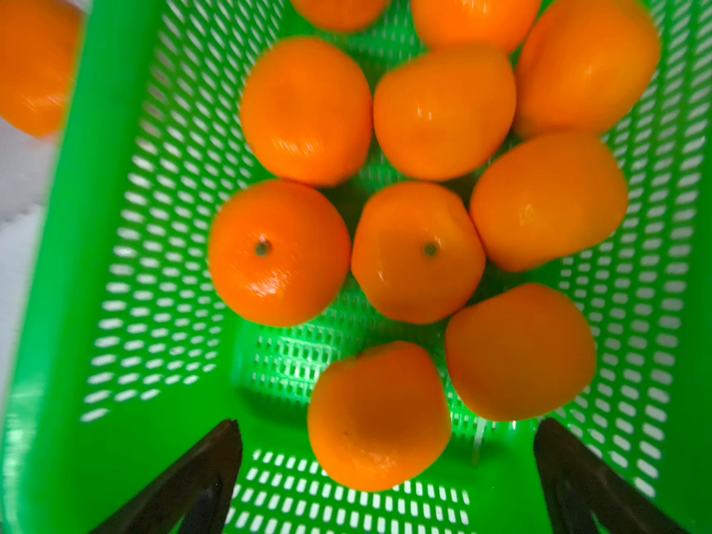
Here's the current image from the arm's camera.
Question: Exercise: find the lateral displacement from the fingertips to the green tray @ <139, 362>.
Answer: Left: 4.7 in

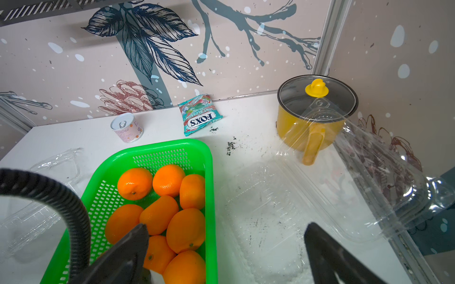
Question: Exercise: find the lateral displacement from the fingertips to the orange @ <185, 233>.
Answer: Left: 2.9 in

